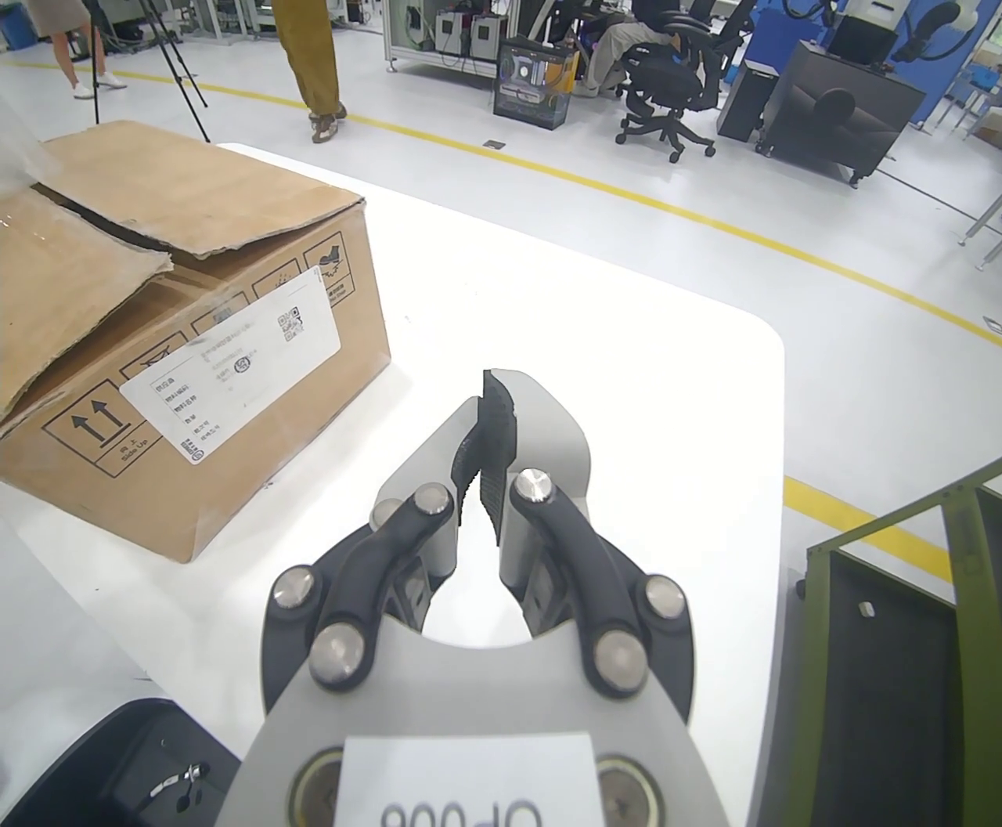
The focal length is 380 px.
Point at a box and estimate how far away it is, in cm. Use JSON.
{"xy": [156, 313], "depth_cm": 18.0}
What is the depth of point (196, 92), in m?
2.52
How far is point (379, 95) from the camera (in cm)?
264.0
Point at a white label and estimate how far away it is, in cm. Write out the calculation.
Position in the image: (229, 365)
Edge pixels: (154, 427), (333, 313)
Apparent size = sqrt((333 - 154)^2 + (427 - 313)^2) = 212 px
Real size: about 12.7 cm
Distance = focal length * real size / apparent size = 380 * 12.7 / 212 = 22.8 cm
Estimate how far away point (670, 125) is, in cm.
236.6
